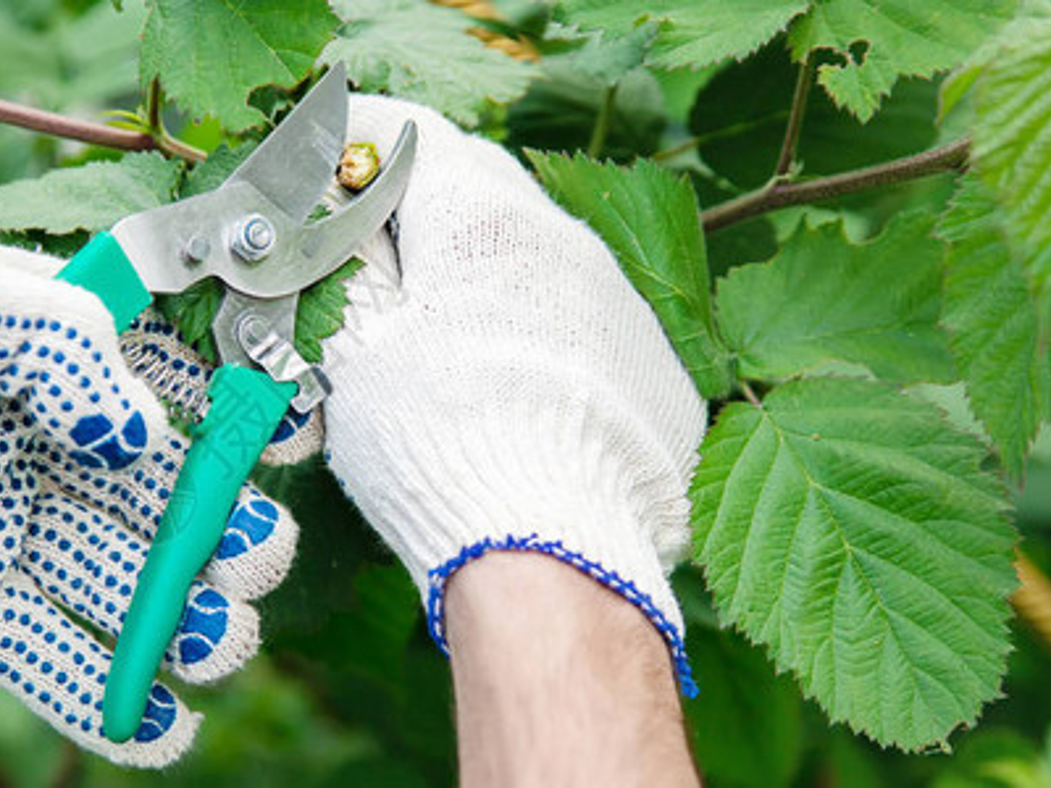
real length of the pruning shears	0.20 meters.
real length of the green rubber grip at (x=190, y=531)	0.11 meters.
the pruning shears width	0.08 meters.
width (the green leaf at (x=860, y=552))	0.08 meters.
